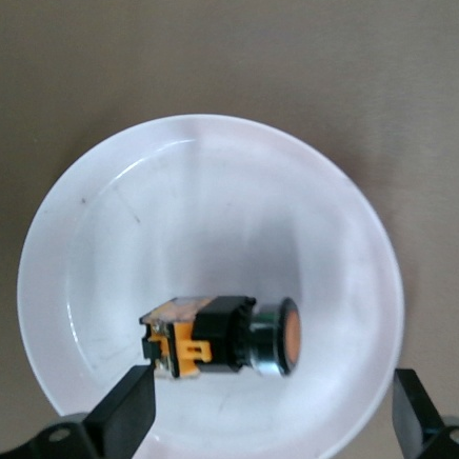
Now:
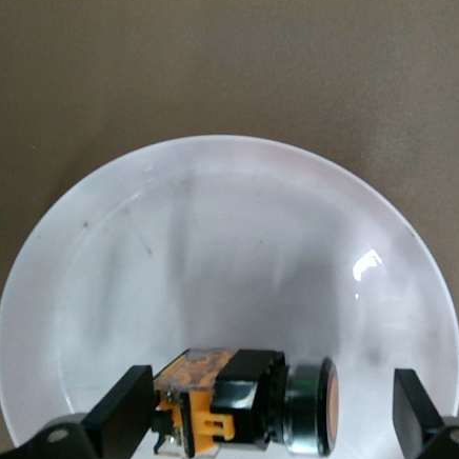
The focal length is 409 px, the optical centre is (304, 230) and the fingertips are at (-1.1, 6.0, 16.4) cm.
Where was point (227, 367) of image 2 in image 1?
[206, 307]
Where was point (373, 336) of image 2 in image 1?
[326, 279]
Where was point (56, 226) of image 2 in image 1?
[59, 203]
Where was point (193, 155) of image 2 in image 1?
[168, 134]
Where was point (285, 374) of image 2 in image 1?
[251, 310]
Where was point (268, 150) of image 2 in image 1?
[230, 125]
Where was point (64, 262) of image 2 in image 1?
[68, 234]
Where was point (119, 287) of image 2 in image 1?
[115, 252]
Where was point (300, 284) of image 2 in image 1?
[265, 239]
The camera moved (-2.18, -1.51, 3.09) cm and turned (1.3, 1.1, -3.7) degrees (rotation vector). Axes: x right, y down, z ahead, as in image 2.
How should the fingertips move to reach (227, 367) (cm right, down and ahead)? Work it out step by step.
Same point in image 1: (206, 307)
Lens distortion: small
Without the rotation = (206, 307) rotated by (-1.3, -1.1, 3.7) degrees = (192, 310)
Shift in y = 310 - 367 = -57 px
Pixels from centre = 310 - 230 = 80 px
Depth = (focal length · move down - pixels from centre · move ahead) / shift = (409 · (-1.51) - 80 · 3.09) / (-57) = (-617.59 - 247.2) / (-57) = -864.79 / (-57) = 15.2 cm
Right of the camera = (x - centre x) · depth / focal length = (227 - 304) · 15.2 / 409 = -2.9 cm
Down from the camera = (y - centre y) · depth / focal length = (367 - 230) · 15.2 / 409 = 5.1 cm
From the fingertips = (right, down, depth) - fingertips = (-2.9, 5.1, 15.2) - (-1.1, 6.0, 16.4) = (-1.8, -0.9, -1.2) cm
Would the fingertips close on that exact spot? yes
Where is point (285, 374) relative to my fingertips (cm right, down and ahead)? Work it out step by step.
Same point in image 1: (251, 310)
Lens distortion: small
Without the rotation = (251, 310) rotated by (-1.3, -1.1, 3.7) degrees = (237, 316)
Shift in y = 316 - 374 = -58 px
Pixels from centre = 316 - 230 = 86 px
Depth = (focal length · move down - pixels from centre · move ahead) / shift = (409 · (-1.51) - 86 · 3.09) / (-58) = (-617.59 - 265.74) / (-58) = -883.33 / (-58) = 15.2 cm
Right of the camera = (x - centre x) · depth / focal length = (285 - 304) · 15.2 / 409 = -0.7 cm
Down from the camera = (y - centre y) · depth / focal length = (374 - 230) · 15.2 / 409 = 5.4 cm
From the fingertips = (right, down, depth) - fingertips = (-0.7, 5.4, 15.2) - (-1.1, 6.0, 16.4) = (0.4, -0.6, -1.2) cm
Would the fingertips close on that exact spot? yes
